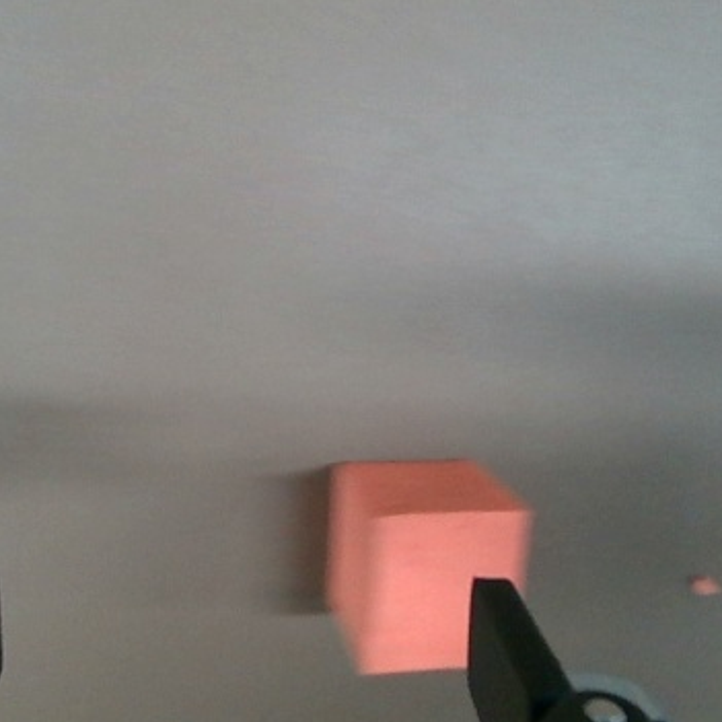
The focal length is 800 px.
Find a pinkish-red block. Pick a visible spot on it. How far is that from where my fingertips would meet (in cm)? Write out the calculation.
Where the fingertips would meet: at (236, 622), depth ≈ 16.4 cm
Pinkish-red block: at (418, 527), depth ≈ 29.1 cm
Ahead = object depth - fingertip depth = 29.1 - 16.4 = 12.7 cm
Right of the fingertips ≈ 5.9 cm
Down from the fingertips ≈ 1.3 cm
Distance = √(ahead² + right² + down²) = √(12.7² + 5.9² + 1.3²) = 14.1 cm
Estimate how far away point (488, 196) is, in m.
0.329
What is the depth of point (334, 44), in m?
0.311
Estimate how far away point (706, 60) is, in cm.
33.4
